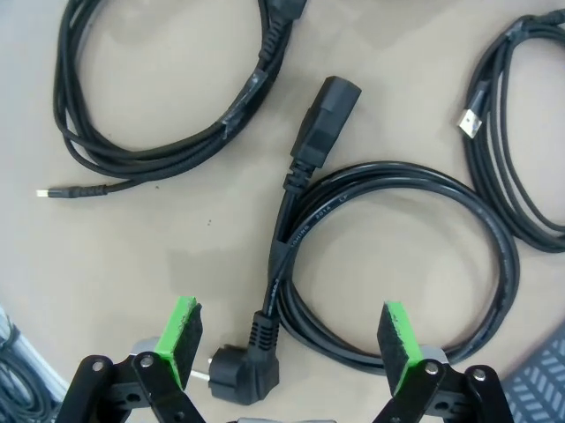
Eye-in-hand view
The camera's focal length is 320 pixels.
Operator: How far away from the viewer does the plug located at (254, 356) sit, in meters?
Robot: 0.167 m
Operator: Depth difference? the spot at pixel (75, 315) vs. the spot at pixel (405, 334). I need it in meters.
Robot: 0.098 m
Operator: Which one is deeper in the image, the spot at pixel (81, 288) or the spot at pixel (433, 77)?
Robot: The spot at pixel (81, 288)
